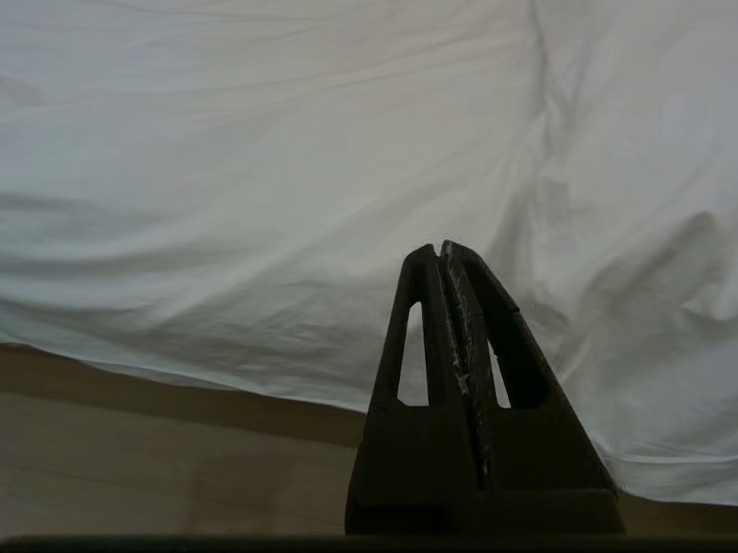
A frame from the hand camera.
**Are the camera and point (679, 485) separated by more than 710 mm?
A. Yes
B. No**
B

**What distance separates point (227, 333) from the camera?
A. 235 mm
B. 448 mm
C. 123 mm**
B

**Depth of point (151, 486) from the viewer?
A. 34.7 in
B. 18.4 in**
A

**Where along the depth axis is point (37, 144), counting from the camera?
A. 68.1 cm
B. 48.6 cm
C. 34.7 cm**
B

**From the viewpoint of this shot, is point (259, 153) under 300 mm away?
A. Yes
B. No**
B

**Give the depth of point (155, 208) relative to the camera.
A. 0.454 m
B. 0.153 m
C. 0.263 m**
A

